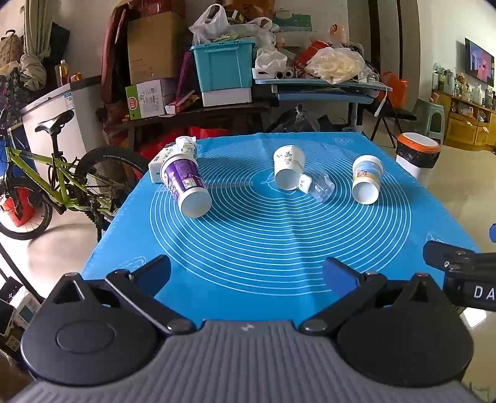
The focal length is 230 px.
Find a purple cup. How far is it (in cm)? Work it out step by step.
Location: (179, 174)
Edges: (170, 193), (202, 179)
Span in pixels = √((202 - 170)² + (193 - 179)²) = 35 px
Physical span ≈ 5.8 cm
Depth = focal length · physical span / span in pixels = 230 · 5.8 / 35 = 38.1 cm
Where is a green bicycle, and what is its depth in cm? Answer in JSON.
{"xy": [93, 185], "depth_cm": 79.6}
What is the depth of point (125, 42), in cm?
93.4
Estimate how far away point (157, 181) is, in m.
0.485
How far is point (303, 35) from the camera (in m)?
1.148
